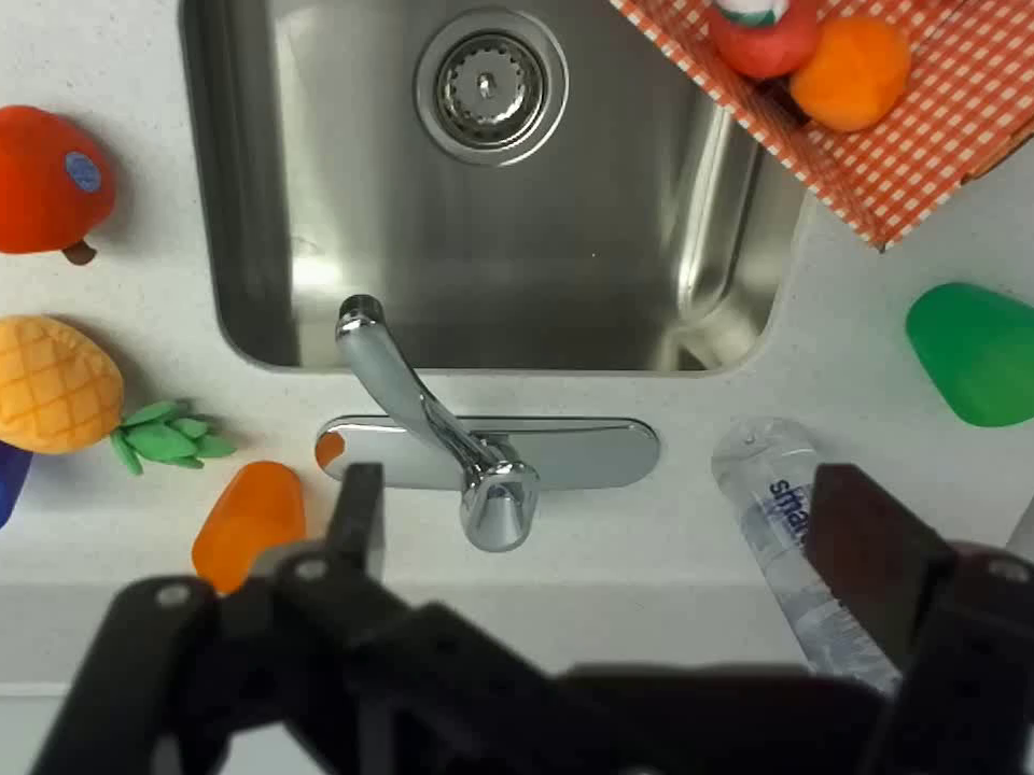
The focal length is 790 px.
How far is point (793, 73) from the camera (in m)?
0.42
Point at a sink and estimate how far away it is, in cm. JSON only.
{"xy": [588, 237], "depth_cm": 66.9}
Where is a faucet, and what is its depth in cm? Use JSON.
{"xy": [407, 386], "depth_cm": 40.6}
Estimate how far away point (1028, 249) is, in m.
0.52
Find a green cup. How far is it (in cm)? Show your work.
Position in the image: (992, 355)
Opposite edges: (959, 419), (1014, 297)
Size in pixels = √((1014 - 959)² + (419 - 297)²) = 134 px
Actual size ≈ 8.2 cm
Depth = focal length · actual size / size in pixels = 790 · 8.2 / 134 = 48.3 cm
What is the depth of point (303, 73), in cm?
58.5
